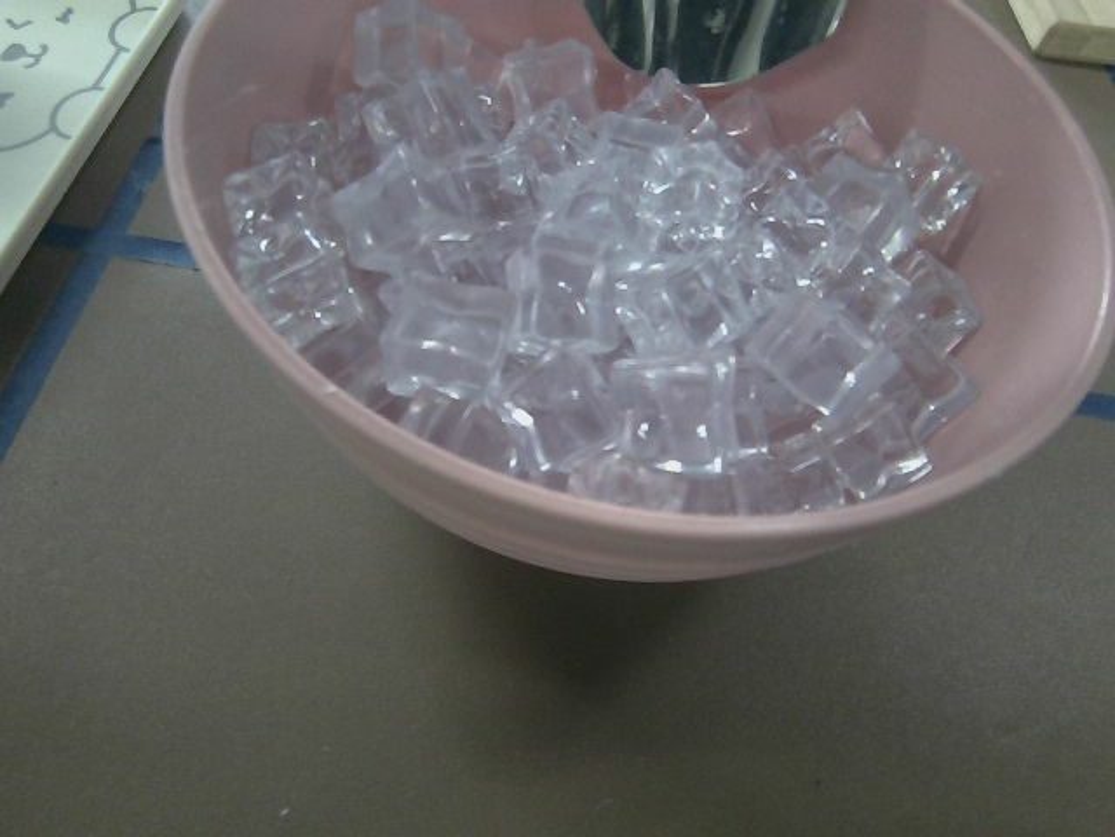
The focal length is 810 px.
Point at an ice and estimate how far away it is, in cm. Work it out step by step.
Position in the image: (443, 340)
Edges: (381, 331), (505, 349)
Size in the image = √((505 − 381)² + (349 − 331)²) = 125 px
Real size ≈ 2.7 cm
Distance = focal length × real size / size in the image = 810 × 2.7 / 125 = 17.5 cm
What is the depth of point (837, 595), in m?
0.223
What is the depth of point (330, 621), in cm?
20.2
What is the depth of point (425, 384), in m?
0.170
